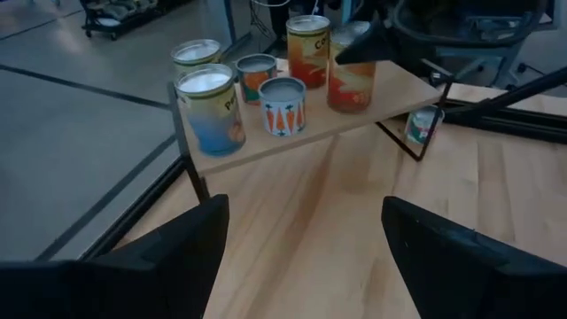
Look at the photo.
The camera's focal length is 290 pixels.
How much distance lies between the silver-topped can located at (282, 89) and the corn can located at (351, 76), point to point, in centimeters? 9 cm or so.
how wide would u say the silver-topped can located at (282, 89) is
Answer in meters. The silver-topped can located at (282, 89): about 0.06 m.
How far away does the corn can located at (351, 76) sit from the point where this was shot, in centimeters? Looks like 39 cm.
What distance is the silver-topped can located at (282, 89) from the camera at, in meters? 0.39 m from the camera.
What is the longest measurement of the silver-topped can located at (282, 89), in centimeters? Probably 8 cm.
